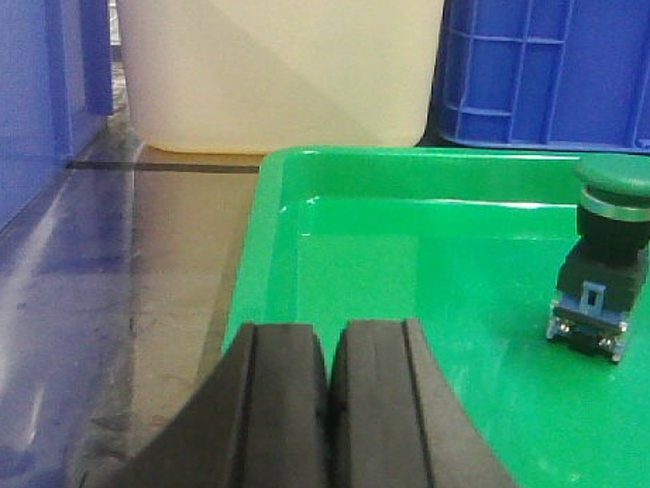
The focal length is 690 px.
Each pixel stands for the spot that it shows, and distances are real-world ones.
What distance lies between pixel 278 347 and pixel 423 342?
2.1cm

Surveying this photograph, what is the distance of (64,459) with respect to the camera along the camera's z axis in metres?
0.223

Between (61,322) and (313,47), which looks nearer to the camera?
(61,322)

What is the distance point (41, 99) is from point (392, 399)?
1.220 ft

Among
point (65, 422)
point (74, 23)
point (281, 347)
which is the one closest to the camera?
point (281, 347)

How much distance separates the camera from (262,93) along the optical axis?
47.0 centimetres

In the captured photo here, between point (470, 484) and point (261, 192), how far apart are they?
0.290 metres

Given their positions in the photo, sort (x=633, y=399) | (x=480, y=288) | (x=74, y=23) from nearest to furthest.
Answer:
1. (x=633, y=399)
2. (x=480, y=288)
3. (x=74, y=23)

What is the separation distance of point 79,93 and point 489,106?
0.947 ft

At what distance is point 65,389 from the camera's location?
253 millimetres

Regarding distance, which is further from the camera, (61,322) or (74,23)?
(74,23)

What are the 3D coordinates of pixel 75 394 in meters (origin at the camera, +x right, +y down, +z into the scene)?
(-0.088, 0.052, 0.252)

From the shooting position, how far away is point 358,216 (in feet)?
1.320

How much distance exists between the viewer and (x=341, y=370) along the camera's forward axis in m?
0.097

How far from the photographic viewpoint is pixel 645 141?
51.9 cm

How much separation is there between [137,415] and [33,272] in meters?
0.120

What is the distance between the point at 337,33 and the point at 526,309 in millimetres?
232

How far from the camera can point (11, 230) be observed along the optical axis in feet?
1.213

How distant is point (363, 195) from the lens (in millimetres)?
423

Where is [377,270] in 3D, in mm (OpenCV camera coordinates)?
(26, 13, 347)

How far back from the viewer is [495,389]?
0.263 metres

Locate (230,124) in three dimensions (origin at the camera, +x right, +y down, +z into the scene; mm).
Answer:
(-66, -83, 480)

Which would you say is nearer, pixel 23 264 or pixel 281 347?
pixel 281 347
